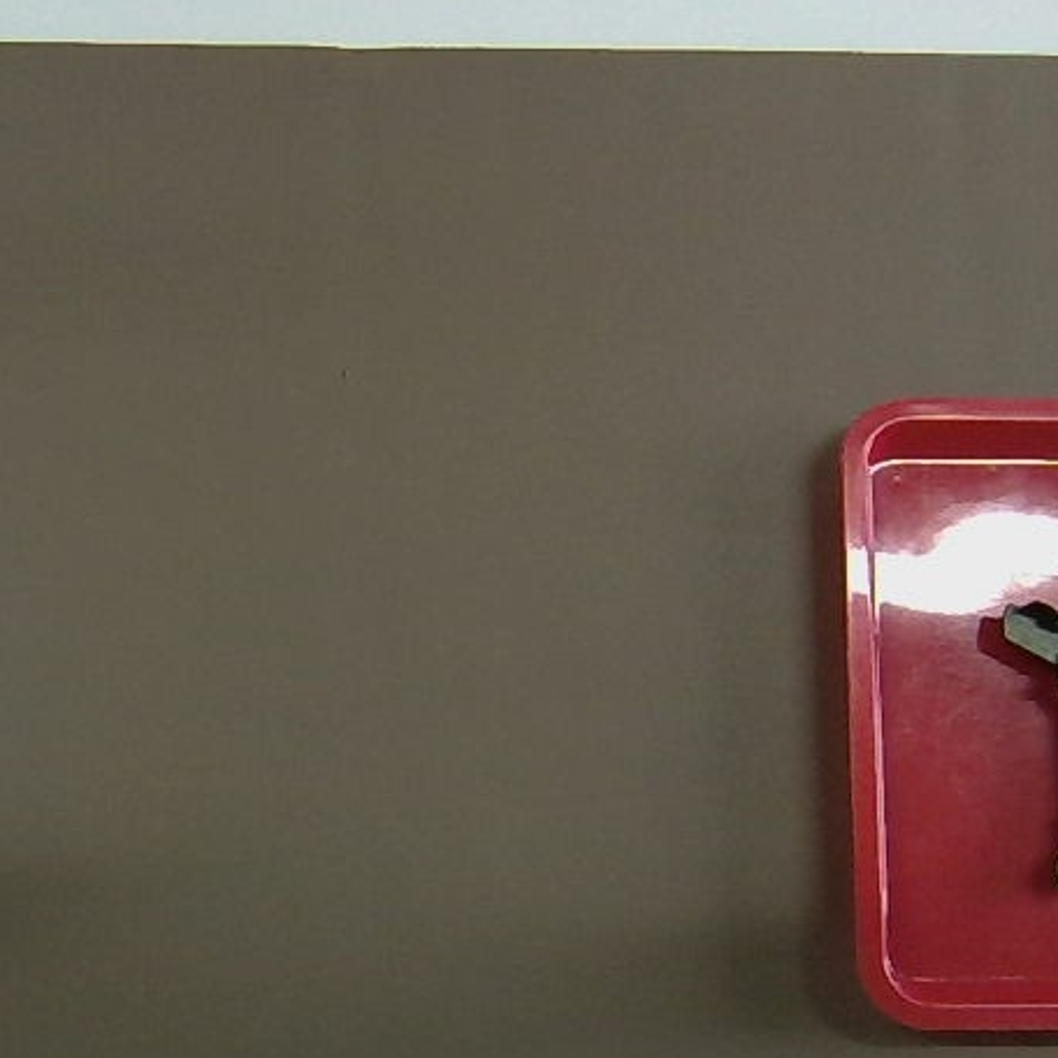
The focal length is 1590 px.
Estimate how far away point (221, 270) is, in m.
0.887
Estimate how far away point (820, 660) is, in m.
0.864
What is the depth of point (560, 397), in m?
0.880
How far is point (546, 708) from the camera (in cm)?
85.4
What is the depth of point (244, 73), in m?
0.895
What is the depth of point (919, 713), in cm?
85.3
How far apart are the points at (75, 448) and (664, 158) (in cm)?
36.9
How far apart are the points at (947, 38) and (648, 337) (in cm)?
24.8
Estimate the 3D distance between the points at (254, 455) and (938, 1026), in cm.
47.7
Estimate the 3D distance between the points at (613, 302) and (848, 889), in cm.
34.6
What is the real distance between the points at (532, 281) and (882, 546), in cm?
24.0
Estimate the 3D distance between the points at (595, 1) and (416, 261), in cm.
18.9
